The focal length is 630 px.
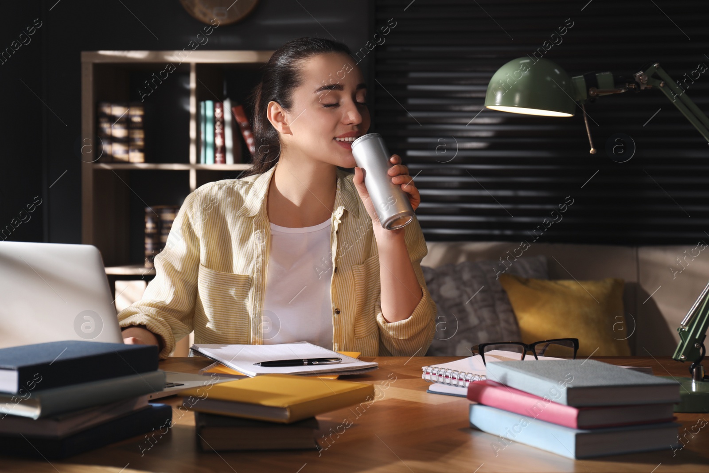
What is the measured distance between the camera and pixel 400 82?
9.87 ft

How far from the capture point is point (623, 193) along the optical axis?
284 cm

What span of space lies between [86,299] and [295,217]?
912 millimetres

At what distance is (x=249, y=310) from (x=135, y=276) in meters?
1.47

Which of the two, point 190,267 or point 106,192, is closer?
point 190,267

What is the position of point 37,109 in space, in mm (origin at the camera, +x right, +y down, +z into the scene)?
(-1531, -611, 3043)

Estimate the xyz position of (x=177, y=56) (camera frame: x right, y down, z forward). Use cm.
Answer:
(-76, -78, 271)

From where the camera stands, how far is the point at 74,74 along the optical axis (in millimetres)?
3129

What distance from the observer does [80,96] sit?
3.12m

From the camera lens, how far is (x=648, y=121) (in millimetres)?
2838

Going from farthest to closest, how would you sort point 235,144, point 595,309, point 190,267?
point 235,144, point 595,309, point 190,267

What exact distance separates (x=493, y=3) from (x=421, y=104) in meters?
0.57

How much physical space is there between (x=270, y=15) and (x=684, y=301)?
87.6 inches

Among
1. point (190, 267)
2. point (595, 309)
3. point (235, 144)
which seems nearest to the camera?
point (190, 267)

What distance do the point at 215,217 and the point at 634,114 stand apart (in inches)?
81.8

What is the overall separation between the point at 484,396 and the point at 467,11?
2525 millimetres

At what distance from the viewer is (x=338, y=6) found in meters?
3.05

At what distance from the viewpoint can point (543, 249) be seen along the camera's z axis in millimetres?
2645

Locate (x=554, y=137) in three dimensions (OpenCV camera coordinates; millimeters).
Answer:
(922, -457, 2908)

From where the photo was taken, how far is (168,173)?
3.16 meters

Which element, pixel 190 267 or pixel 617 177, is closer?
pixel 190 267

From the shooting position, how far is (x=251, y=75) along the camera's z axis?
3.07m

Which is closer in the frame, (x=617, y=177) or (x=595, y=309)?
(x=595, y=309)
